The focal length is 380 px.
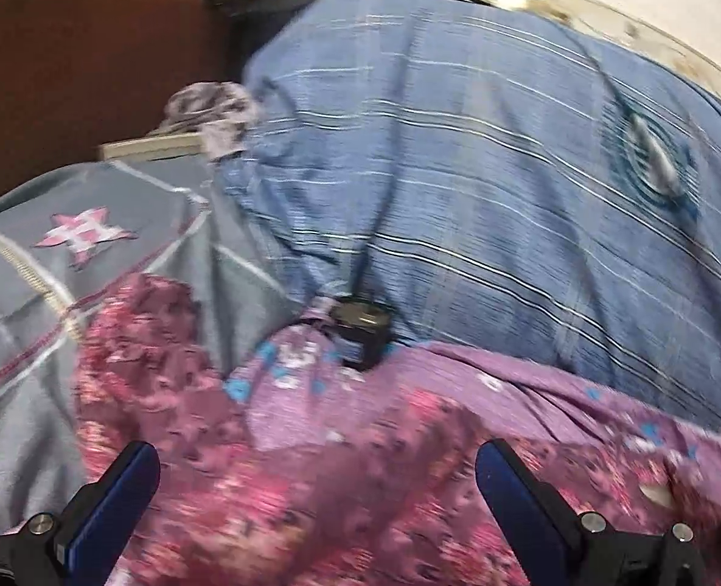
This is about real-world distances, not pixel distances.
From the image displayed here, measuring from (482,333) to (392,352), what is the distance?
9.9 cm

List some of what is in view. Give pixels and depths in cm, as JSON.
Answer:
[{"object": "crumpled maroon floral cotton garment", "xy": [336, 532], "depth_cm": 14.7}, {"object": "blue checked pillow", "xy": [488, 179], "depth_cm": 37.1}, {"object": "lilac flowered bedspread", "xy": [549, 386], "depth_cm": 33.5}]

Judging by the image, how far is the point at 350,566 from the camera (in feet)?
0.506

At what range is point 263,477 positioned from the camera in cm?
15.1

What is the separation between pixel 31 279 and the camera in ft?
0.684

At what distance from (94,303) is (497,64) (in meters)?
0.469

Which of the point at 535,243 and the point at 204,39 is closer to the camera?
the point at 535,243

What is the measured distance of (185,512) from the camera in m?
0.126

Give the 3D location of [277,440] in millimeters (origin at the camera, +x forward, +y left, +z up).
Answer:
(247, 58, -104)

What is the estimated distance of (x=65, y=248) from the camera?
245 mm

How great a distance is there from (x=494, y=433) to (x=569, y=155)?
0.296 metres

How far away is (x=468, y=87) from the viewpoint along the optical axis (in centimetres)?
36.9

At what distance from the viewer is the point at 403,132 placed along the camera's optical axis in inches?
15.64

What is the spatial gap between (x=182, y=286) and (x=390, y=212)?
23.1 cm

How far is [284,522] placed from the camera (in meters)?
0.130

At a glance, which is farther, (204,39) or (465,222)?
(204,39)

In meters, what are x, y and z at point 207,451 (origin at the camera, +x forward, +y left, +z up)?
(0.218, 0.101, -0.104)

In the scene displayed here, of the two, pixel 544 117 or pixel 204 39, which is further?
pixel 204 39
